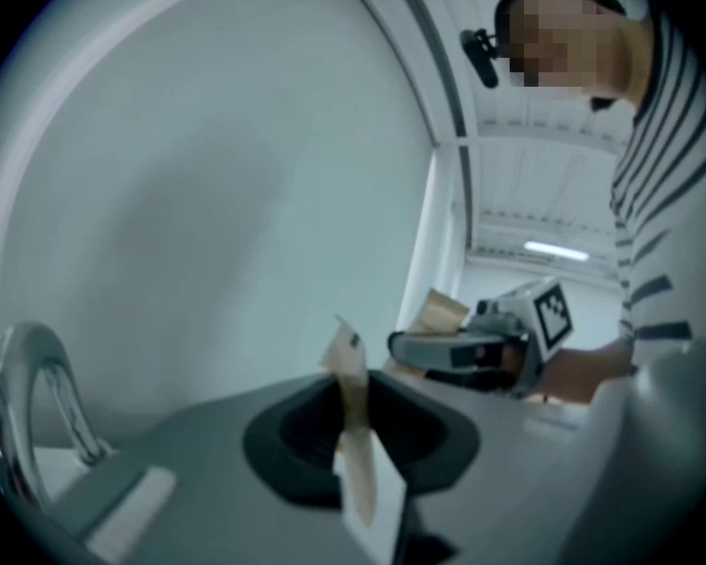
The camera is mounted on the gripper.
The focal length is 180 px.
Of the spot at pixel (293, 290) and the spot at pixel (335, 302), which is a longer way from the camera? spot at pixel (335, 302)
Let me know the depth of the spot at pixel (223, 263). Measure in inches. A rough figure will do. 12
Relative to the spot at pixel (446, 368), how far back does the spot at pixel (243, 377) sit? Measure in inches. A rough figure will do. 9
